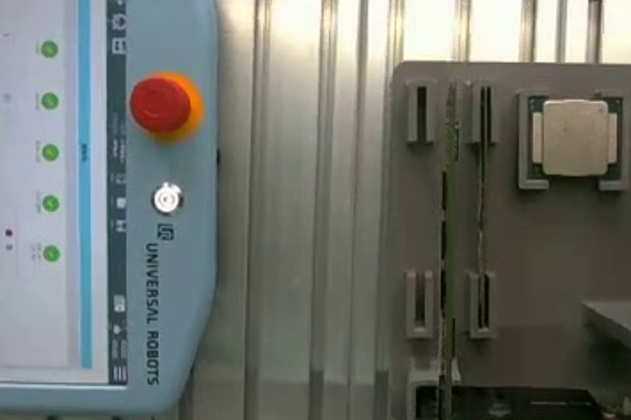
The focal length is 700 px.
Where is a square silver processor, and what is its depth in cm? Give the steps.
Position in the image: (573, 130)
Edge pixels: (532, 138), (617, 138)
Size in the image = 617 - 532 = 85 px
Real size ≈ 5.0 cm
Distance = focal length × real size / size in the image = 700 × 5.0 / 85 = 41.2 cm
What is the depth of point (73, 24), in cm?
37.7
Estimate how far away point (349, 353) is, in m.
0.426
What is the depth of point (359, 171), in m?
0.423
